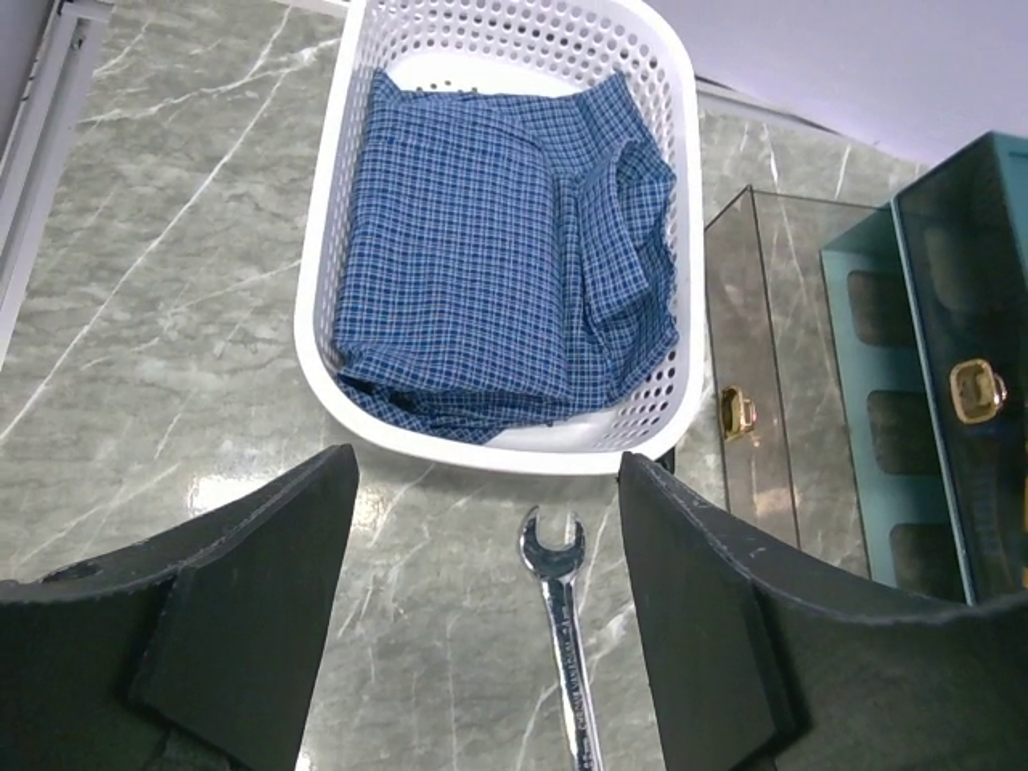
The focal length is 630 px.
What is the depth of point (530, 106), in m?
0.49
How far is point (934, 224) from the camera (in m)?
0.45
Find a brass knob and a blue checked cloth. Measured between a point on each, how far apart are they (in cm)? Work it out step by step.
Brass knob: pixel (736, 408), depth ≈ 43.6 cm
Blue checked cloth: pixel (505, 293), depth ≈ 40.0 cm
Offset across the image ≈ 17.7 cm
Depth offset = 43.6 − 40.0 = 3.6 cm
Straight-line distance = √(offset across the image² + depth offset²) = √(17.7² + 3.6²) = 18.1 cm
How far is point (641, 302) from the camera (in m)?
0.43
